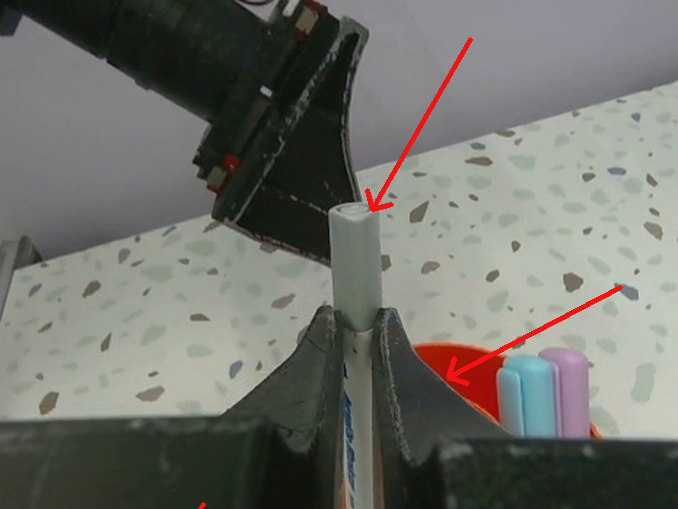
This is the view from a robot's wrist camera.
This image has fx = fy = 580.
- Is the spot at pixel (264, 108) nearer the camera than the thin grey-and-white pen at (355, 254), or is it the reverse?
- It looks like the thin grey-and-white pen at (355, 254) is nearer.
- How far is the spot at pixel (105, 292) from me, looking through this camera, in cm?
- Close to 50.8 cm.
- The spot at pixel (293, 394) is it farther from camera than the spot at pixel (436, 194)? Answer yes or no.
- no
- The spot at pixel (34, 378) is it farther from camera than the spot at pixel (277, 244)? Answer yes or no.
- yes
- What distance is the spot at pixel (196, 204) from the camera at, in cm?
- Its depth is about 59.7 cm.
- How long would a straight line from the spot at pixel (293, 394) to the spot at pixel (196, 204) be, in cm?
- Approximately 53.0 cm.
